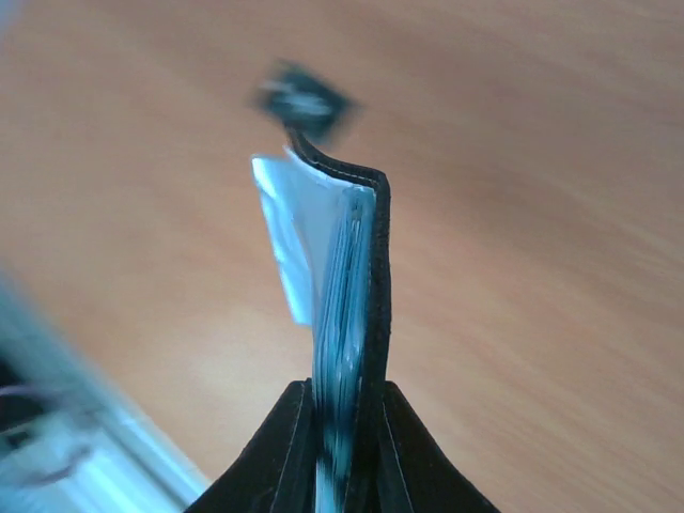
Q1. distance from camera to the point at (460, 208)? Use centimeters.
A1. around 34.3 centimeters

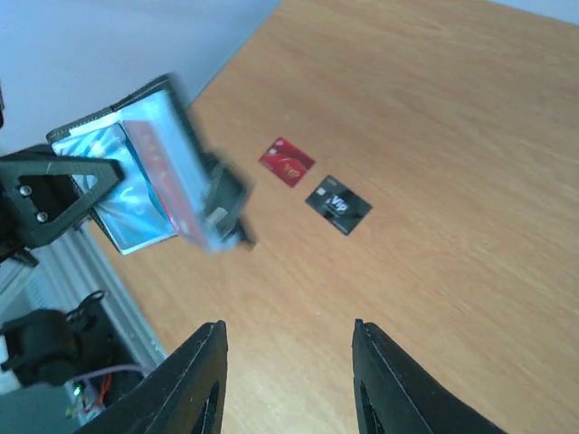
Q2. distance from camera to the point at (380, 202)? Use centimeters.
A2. around 47.3 centimeters

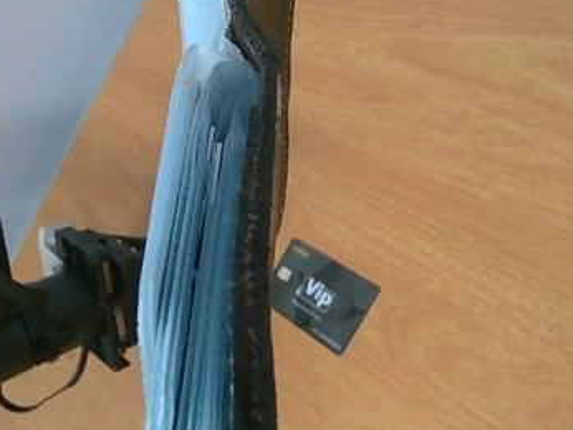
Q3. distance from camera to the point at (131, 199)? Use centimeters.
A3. around 61.4 centimeters

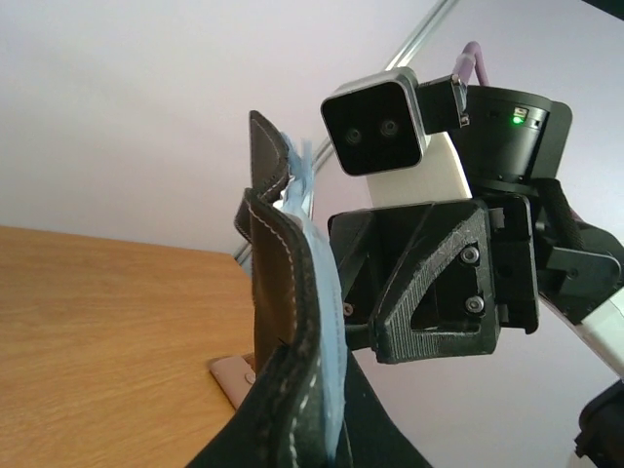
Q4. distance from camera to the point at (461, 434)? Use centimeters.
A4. around 75.5 centimeters

